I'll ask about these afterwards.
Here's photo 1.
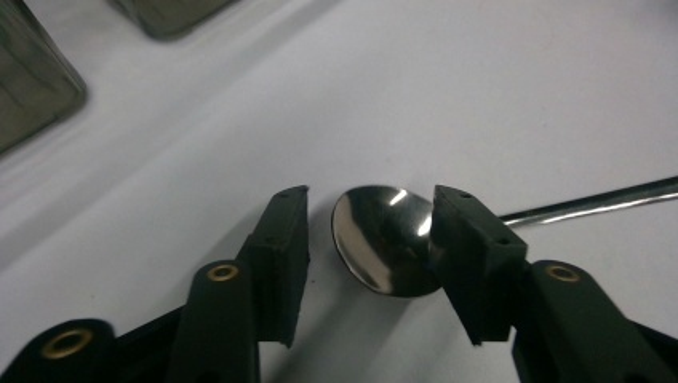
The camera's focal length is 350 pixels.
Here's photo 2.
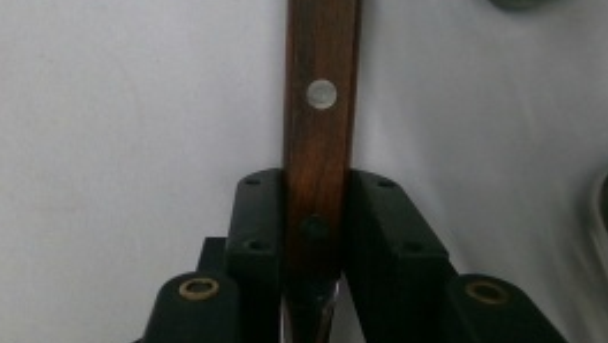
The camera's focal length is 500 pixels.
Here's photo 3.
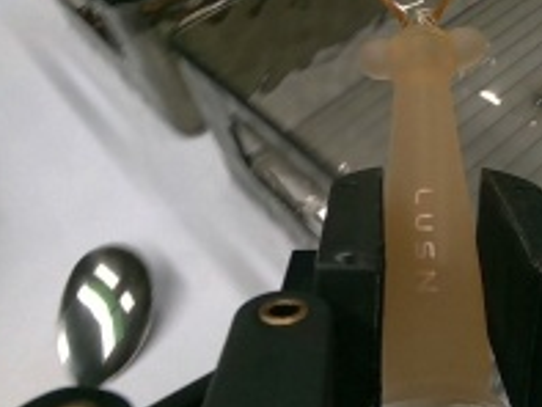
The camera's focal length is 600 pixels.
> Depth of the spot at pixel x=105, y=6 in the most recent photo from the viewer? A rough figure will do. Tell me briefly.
About 247 mm.
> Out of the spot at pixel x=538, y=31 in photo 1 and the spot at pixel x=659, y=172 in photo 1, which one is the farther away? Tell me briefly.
The spot at pixel x=538, y=31 in photo 1, I'd say.
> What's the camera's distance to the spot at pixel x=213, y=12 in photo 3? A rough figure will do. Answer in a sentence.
I'd estimate 226 mm.
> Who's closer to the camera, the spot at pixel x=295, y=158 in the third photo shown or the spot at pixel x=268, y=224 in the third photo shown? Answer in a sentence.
The nearer one is the spot at pixel x=295, y=158 in the third photo shown.
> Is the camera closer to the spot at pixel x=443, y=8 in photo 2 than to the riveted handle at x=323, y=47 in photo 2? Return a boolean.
false
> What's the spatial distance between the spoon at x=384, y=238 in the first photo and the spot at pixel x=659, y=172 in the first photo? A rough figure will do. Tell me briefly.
Roughly 131 mm.
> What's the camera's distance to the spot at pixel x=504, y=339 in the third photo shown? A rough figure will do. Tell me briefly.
77 mm, roughly.
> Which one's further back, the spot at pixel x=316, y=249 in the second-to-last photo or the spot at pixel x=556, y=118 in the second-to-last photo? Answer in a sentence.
I'd go with the spot at pixel x=556, y=118 in the second-to-last photo.
